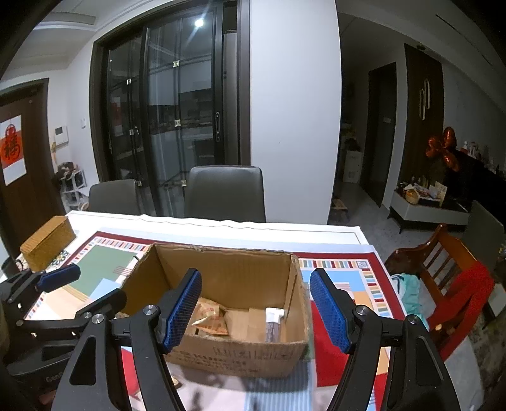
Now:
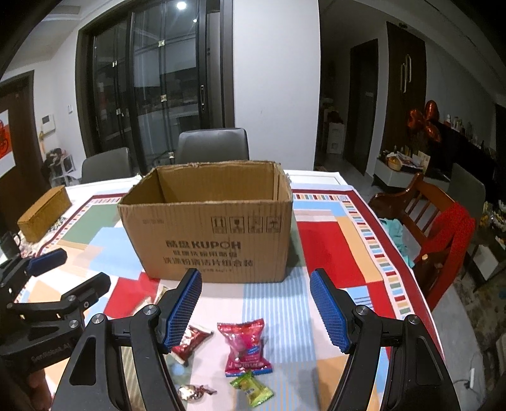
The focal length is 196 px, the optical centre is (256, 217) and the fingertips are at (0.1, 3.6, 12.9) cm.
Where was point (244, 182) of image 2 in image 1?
[255, 271]
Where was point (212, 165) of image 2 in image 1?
[218, 250]
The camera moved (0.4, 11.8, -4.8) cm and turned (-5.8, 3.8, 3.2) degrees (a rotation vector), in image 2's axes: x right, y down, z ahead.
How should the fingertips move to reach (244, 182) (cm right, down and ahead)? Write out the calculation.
Same point in image 1: (255, 271)
Lens distortion: small
Corrected for the turn = (255, 271) rotated by (5.8, -3.8, -3.2) degrees = (245, 251)
Shift in y = 251 - 182 = 69 px
Pixels from centre = 251 - 217 = 34 px
Depth = (focal length * move down - pixels from centre * move ahead) / shift = (196 * 11.8 - 34 * (-4.8)) / 69 = (2312.8 - (-163.2)) / 69 = 2476 / 69 = 35.9 cm
Right of the camera = (x - centre x) * depth / focal length = (244 - 256) * 35.9 / 196 = -2.2 cm
Down from the camera = (y - centre y) * depth / focal length = (182 - 217) * 35.9 / 196 = -6.4 cm
From the fingertips = (right, down, depth) - fingertips = (-2.2, -6.4, 35.9) - (0.1, 3.6, 12.9) = (-2.3, -10.0, 23.0) cm
Would the fingertips close on that exact spot? no
